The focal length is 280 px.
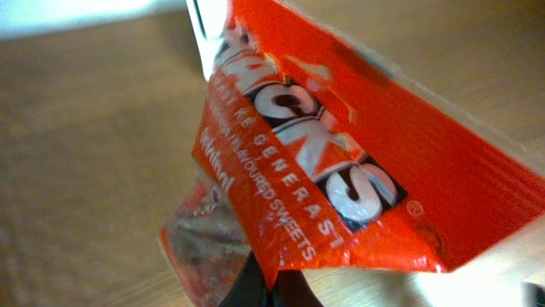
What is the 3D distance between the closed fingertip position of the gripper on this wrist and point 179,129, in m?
0.36

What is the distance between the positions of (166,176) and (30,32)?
29.1cm

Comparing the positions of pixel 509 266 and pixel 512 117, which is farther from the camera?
pixel 512 117

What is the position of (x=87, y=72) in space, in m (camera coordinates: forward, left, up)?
(0.408, 0.277, 0.121)

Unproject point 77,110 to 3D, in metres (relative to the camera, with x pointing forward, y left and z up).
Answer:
(0.397, 0.284, 0.063)

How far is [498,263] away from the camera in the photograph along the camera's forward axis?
49.2cm

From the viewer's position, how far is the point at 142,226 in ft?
1.27

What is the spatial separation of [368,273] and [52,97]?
1.789ft

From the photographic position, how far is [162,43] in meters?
0.44

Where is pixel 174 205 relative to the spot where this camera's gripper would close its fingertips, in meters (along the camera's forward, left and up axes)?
(0.305, 0.143, -0.042)

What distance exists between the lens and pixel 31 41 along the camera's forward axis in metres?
0.40

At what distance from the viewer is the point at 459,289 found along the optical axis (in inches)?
18.42

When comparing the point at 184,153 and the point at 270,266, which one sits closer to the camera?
the point at 270,266

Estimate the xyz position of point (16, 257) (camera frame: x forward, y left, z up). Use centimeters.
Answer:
(35.1, 32.9, -13.3)

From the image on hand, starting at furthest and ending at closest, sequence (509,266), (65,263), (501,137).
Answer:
(501,137) > (509,266) > (65,263)

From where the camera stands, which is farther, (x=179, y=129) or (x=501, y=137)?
(x=501, y=137)

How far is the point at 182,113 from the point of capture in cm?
42.7

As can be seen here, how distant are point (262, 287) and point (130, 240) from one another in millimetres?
384

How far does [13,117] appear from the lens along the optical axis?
379 millimetres

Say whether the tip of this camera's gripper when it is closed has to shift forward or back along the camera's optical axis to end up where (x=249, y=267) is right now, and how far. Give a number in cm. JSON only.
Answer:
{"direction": "back", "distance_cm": 2.4}

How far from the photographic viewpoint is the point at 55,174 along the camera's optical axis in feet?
1.24

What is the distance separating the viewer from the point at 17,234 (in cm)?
35.6

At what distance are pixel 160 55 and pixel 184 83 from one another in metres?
0.06

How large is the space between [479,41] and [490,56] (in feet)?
0.13

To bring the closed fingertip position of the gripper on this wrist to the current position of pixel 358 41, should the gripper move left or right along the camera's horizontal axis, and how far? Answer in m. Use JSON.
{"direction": "right", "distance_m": 0.160}

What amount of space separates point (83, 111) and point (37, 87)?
0.231 ft

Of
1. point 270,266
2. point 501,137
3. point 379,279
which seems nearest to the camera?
point 270,266
